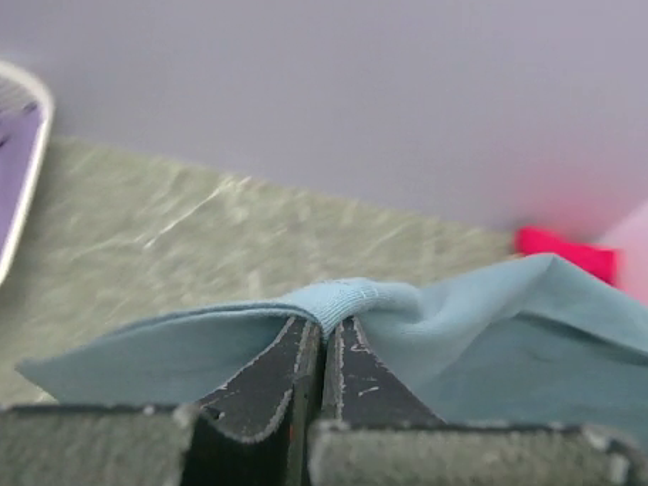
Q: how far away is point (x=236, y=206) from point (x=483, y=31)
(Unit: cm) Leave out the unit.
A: 41
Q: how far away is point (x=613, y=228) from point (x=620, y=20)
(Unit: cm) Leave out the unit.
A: 47
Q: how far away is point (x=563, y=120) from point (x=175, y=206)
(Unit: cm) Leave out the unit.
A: 57
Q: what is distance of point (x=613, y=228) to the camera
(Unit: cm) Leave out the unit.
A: 103
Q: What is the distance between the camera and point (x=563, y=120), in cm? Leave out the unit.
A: 80
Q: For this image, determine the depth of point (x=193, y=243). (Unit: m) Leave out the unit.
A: 0.76
